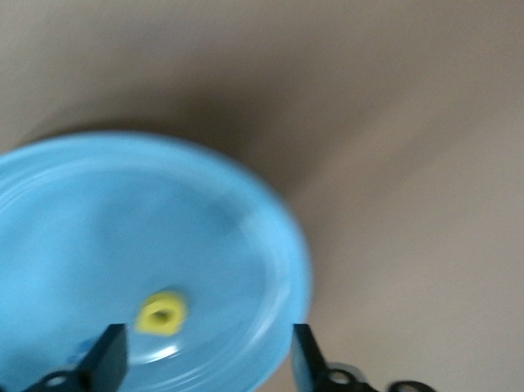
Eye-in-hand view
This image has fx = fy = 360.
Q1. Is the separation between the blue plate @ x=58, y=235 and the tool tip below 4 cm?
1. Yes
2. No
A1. 2. No

